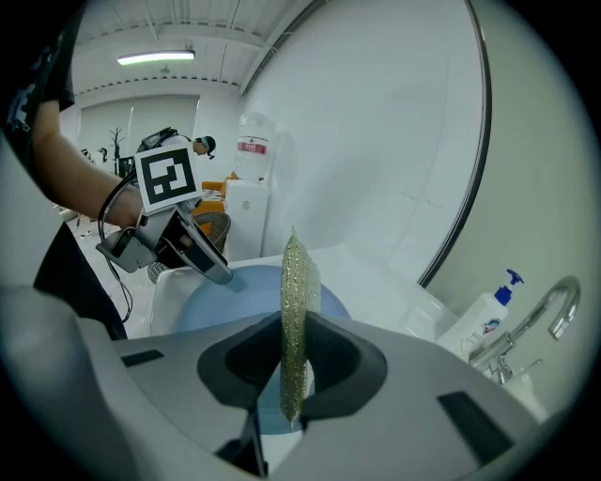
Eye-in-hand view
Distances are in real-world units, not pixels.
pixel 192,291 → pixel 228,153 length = 357.4 centimeters
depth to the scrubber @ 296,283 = 9.6 centimeters
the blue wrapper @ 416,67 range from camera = blue wrapper not found
